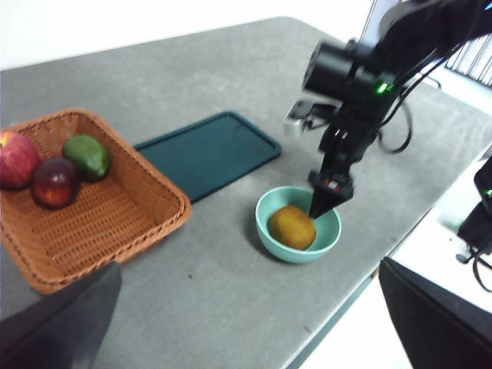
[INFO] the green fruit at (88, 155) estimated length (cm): 7.4
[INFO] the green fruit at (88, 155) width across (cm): 4.9
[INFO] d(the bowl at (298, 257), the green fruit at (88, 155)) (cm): 32.5
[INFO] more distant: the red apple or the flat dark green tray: flat dark green tray
